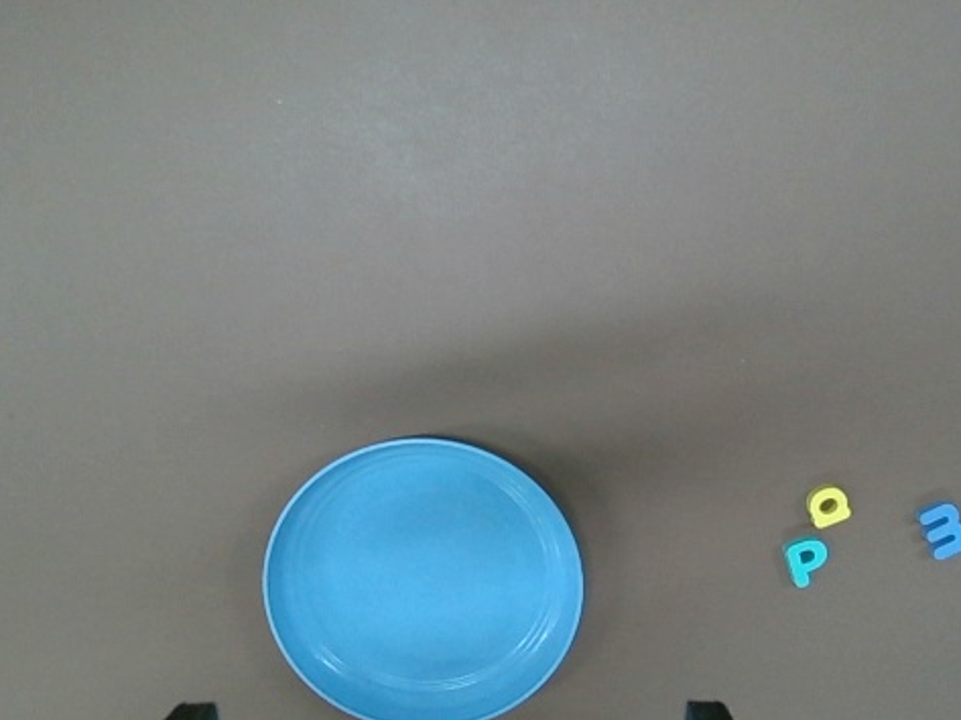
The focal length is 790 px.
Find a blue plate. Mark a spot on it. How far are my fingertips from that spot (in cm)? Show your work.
Where the fingertips would meet: pixel (454, 719), depth ≈ 16.4 cm
Blue plate: pixel (423, 570), depth ≈ 50.4 cm
Ahead = object depth - fingertip depth = 50.4 - 16.4 = 34.0 cm
Right of the fingertips ≈ -4.1 cm
Down from the fingertips ≈ 3.3 cm
Straight-line distance = √(ahead² + right² + down²) = √(34.0² + (-4.1)² + 3.3²) = 34.4 cm
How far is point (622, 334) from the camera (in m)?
0.475
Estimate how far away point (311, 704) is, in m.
0.533
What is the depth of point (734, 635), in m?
0.525
